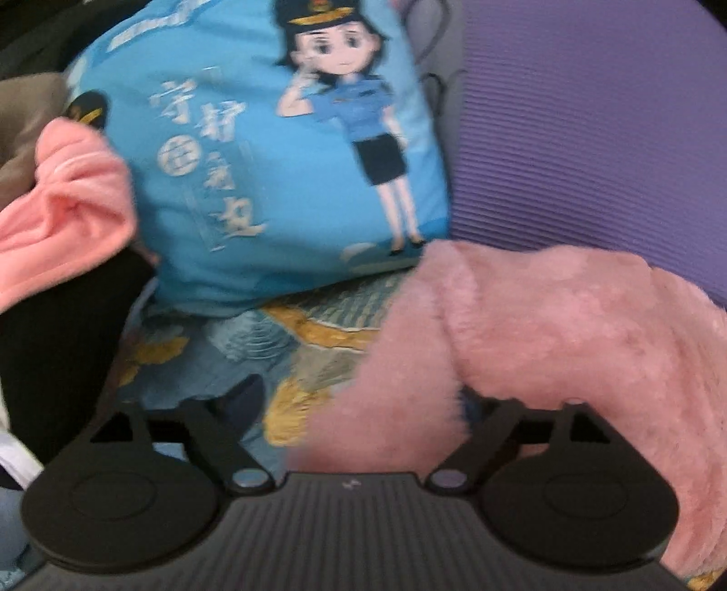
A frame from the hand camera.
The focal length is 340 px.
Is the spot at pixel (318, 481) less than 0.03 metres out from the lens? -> No
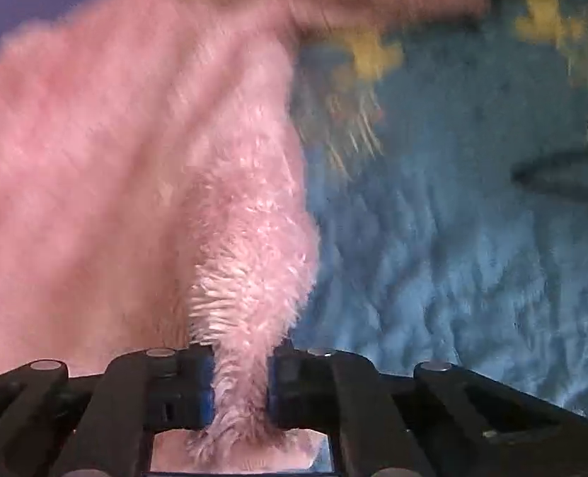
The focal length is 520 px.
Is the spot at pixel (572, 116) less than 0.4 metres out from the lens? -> Yes
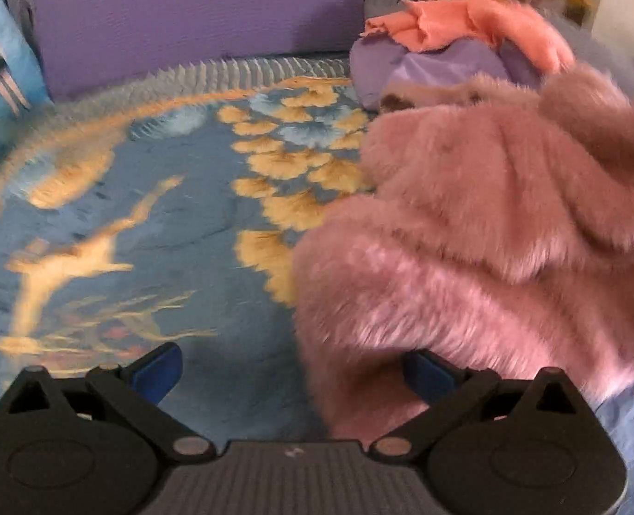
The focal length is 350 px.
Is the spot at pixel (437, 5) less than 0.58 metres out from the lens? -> Yes
